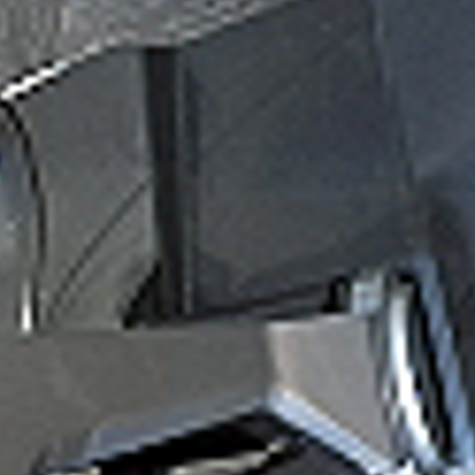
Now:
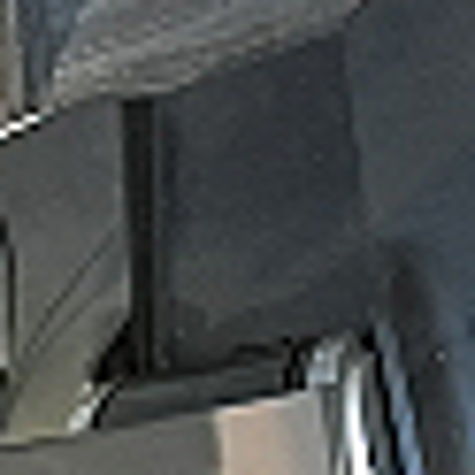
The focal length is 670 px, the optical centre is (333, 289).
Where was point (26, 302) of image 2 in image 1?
[57, 248]
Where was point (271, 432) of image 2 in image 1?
[321, 350]
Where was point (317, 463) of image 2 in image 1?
[365, 385]
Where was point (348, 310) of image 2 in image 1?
[383, 248]
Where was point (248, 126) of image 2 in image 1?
[273, 71]
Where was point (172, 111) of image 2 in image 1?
[194, 58]
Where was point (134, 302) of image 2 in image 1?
[162, 248]
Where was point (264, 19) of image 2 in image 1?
out of view
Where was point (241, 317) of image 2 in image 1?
[271, 262]
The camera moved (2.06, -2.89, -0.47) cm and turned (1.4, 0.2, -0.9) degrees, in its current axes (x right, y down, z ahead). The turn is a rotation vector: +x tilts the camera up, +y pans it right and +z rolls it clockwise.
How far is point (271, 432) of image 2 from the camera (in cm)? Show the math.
In image 1: (321, 350)
Lens distortion: small
With the camera's turn undone = (321, 350) rotated by (-1.4, -0.2, 0.9) degrees = (318, 366)
Disparity in y = 366 - 432 = -66 px
Pixels from centre = 366 - 289 = 77 px
Depth = (focal length · move down - pixels from centre · move ahead) / disparity = (670 · (-2.89) - 77 · (-0.47)) / (-66) = (-1936.3 - (-36.19)) / (-66) = -1900.11 / (-66) = 28.8 cm
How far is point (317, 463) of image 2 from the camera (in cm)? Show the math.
In image 1: (365, 385)
Lens distortion: small
With the camera's turn undone = (365, 385) rotated by (-1.4, -0.2, 0.9) degrees = (361, 402)
Disparity in y = 402 - 463 = -61 px
Pixels from centre = 402 - 289 = 113 px
Depth = (focal length · move down - pixels from centre · move ahead) / disparity = (670 · (-2.89) - 113 · (-0.47)) / (-61) = (-1936.3 - (-53.11)) / (-61) = -1883.19 / (-61) = 30.9 cm
